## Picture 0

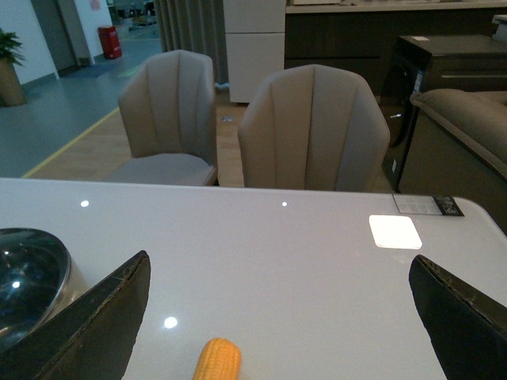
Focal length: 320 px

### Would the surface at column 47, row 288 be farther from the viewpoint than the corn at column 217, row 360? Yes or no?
yes

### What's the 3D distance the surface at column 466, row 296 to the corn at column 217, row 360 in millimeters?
363

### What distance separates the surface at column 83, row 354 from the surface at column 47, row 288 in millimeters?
478

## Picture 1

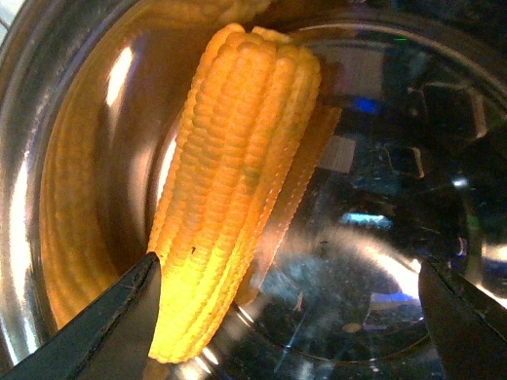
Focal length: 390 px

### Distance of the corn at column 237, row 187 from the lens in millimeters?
159

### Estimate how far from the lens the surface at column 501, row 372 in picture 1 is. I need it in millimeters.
74

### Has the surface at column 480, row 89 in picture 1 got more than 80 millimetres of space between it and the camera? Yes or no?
yes

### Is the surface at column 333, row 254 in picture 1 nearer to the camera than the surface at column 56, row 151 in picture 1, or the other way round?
surface at column 56, row 151 in picture 1

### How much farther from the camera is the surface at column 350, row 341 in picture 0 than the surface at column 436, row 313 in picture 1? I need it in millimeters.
360

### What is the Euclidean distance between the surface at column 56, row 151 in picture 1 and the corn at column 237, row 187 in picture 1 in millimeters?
73

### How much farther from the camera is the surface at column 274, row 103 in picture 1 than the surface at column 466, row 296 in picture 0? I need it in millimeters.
73

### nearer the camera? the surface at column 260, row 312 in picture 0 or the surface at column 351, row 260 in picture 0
surface at column 260, row 312 in picture 0

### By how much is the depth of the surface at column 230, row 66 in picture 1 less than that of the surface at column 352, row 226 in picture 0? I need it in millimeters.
527

